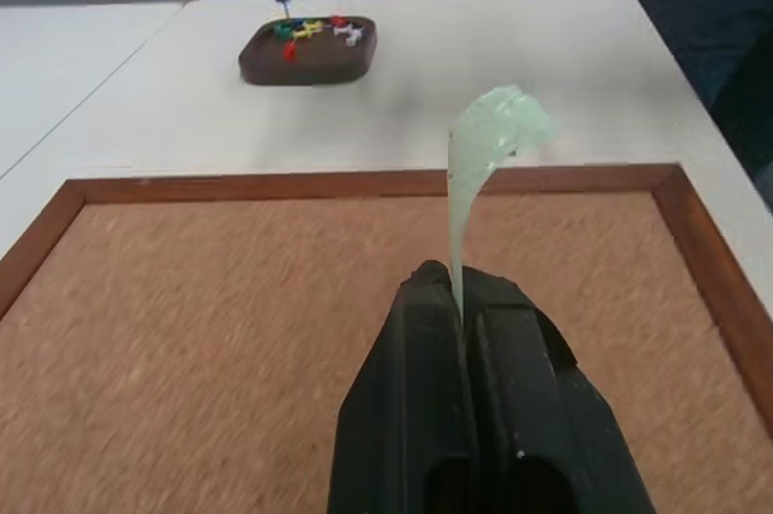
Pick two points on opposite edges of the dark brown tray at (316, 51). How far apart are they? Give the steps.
True size ≈ 9.2 cm
Opposite edges: (240, 54), (373, 49)
Size in pixels = √((373 − 240)² + (54 − 49)²) = 133 px
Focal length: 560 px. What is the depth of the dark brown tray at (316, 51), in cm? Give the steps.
Distance from the camera = focal length × true size / size in pixels = 560 × 9.2 / 133 = 38.7 cm
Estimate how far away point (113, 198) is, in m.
0.262
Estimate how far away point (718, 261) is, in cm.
20.5
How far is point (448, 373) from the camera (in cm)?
6.3
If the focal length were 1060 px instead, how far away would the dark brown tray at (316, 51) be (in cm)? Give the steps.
Distance from the camera = focal length × true size / size in pixels = 1060 × 9.2 / 133 = 73.3 cm
